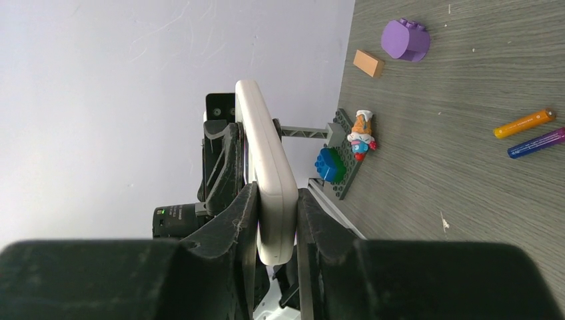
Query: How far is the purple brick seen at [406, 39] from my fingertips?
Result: Straight-line range from the fingertips to the purple brick seen at [406, 39]: 30.2 centimetres.
